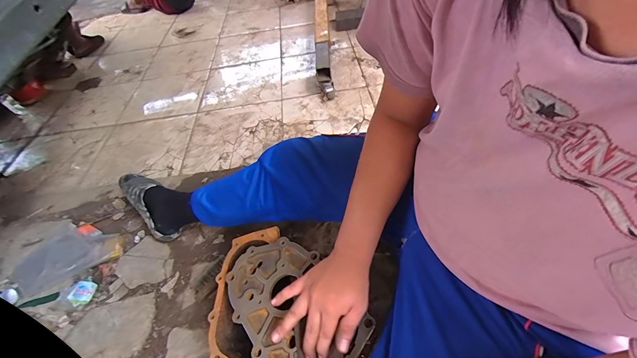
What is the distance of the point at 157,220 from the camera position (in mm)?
869

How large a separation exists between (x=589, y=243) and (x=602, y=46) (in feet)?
0.401

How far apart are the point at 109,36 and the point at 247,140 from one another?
1586mm

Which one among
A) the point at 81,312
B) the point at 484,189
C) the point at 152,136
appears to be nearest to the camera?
the point at 484,189

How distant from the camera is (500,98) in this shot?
0.237 metres

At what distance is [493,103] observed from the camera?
0.802 ft

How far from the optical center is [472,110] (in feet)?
0.856

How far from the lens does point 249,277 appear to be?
0.555 meters

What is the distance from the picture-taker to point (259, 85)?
4.841 feet

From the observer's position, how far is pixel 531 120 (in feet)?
0.656

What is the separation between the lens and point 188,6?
2243 mm

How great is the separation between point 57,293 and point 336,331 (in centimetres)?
85.1

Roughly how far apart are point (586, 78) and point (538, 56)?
3.2 centimetres

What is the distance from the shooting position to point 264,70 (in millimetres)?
1582

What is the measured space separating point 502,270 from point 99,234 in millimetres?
1084

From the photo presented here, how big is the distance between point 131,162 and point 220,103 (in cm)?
47.6

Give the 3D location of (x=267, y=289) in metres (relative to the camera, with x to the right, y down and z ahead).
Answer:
(-0.093, 0.201, 0.525)

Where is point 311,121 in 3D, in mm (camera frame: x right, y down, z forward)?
(-30, -254, 1258)

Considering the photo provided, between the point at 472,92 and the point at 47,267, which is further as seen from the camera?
the point at 47,267

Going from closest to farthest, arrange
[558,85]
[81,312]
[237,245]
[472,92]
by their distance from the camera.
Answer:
[558,85], [472,92], [237,245], [81,312]

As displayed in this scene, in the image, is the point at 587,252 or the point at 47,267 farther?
the point at 47,267

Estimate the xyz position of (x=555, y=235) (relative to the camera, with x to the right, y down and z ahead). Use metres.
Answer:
(0.176, 0.042, 0.214)

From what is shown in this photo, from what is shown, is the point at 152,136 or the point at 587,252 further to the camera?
the point at 152,136
